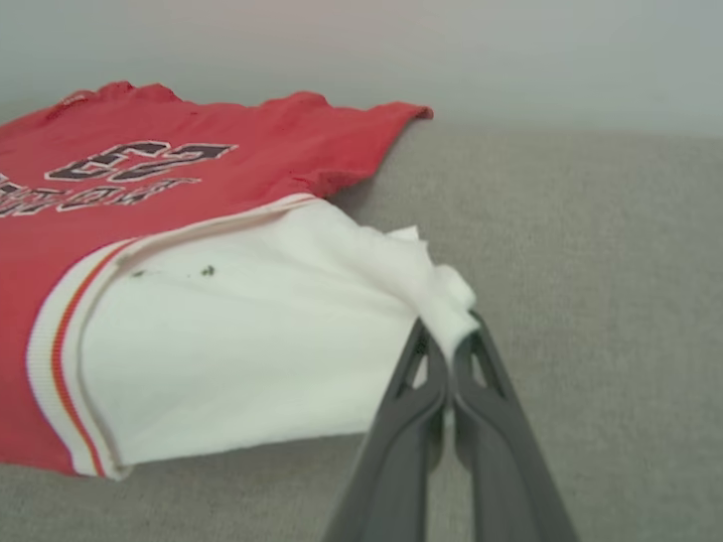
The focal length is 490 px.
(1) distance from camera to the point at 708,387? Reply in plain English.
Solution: 0.204 m from the camera.
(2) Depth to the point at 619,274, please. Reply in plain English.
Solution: I'd estimate 0.253 m.
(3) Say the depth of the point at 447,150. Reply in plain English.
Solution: Somewhere near 0.352 m.
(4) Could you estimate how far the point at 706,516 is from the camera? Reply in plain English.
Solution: Approximately 0.173 m.
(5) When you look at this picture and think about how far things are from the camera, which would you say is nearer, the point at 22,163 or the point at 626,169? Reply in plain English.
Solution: That's the point at 626,169.
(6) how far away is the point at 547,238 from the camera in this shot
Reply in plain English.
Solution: 0.277 m.
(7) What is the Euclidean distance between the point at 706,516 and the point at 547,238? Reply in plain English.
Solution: About 0.163 m, straight-line.
